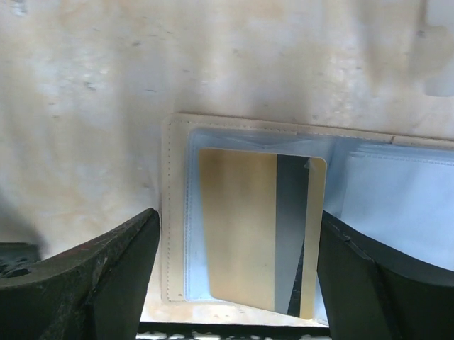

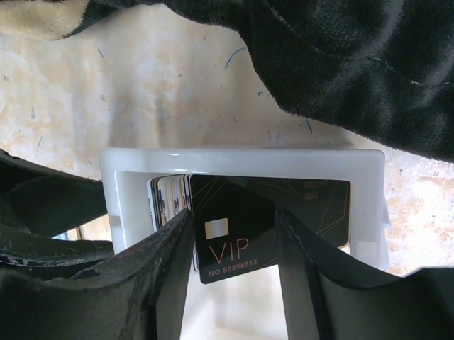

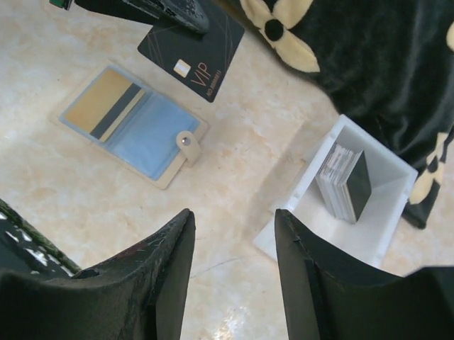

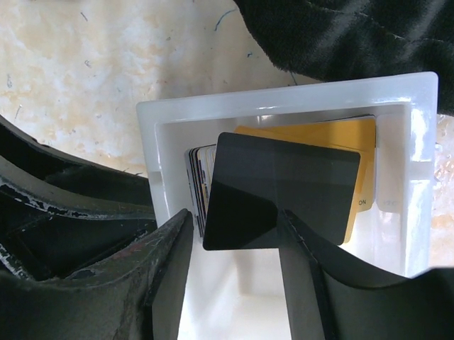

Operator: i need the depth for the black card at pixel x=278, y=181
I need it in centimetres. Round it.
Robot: 14 centimetres
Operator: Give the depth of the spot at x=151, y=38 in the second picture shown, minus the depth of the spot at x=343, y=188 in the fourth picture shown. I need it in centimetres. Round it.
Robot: 6 centimetres
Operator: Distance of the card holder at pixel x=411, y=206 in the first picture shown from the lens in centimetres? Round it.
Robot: 15 centimetres
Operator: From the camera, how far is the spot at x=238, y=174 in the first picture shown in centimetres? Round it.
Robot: 13 centimetres
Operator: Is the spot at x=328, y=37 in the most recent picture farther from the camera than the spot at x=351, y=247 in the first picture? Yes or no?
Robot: Yes
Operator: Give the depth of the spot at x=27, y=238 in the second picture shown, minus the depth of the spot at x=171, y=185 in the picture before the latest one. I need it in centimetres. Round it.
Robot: -25 centimetres
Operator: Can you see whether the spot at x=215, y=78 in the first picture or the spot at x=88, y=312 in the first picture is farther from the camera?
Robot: The spot at x=215, y=78 in the first picture
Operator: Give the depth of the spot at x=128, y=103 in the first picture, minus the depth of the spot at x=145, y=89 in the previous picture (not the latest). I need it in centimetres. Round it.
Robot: -26 centimetres
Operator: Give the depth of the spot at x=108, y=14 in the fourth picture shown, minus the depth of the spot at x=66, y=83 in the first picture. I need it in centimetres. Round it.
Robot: 8 centimetres
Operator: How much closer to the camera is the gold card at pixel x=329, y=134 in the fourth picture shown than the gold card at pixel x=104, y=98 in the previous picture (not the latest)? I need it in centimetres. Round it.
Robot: 24 centimetres
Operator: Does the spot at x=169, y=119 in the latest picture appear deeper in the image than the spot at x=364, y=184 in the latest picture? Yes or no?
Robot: No
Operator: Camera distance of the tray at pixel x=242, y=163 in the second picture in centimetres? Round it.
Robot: 12 centimetres
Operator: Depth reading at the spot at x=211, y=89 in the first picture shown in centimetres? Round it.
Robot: 14 centimetres
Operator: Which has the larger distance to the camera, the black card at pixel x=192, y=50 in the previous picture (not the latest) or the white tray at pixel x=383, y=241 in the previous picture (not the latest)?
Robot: The white tray
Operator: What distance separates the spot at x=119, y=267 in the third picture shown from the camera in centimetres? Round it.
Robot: 8 centimetres
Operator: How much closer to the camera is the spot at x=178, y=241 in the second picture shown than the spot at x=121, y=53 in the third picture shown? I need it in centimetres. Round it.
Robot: 30 centimetres
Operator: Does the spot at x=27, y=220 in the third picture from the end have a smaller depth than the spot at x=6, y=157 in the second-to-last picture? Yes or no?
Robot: Yes
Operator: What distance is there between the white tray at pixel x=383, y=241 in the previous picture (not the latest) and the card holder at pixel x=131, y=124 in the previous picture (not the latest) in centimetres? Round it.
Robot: 32 centimetres
